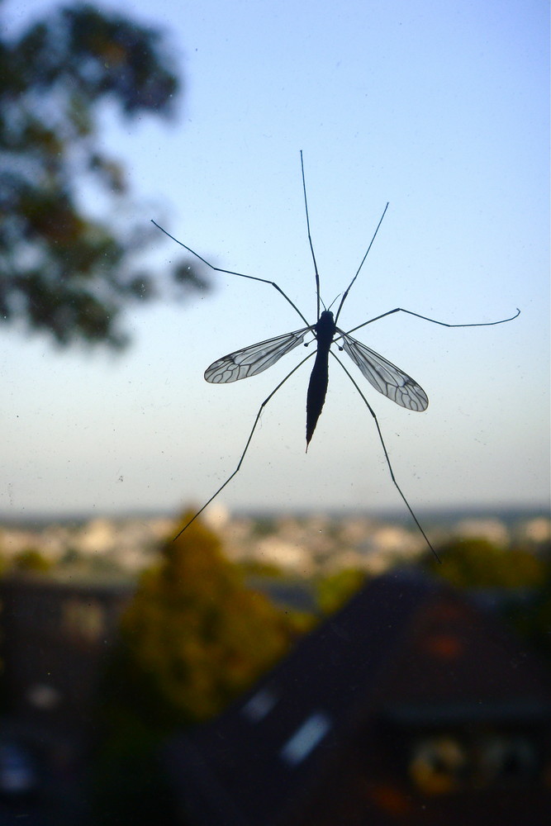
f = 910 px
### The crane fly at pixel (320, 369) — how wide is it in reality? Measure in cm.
4.6 centimetres

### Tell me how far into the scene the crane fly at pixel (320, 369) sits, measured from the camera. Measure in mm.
130 millimetres

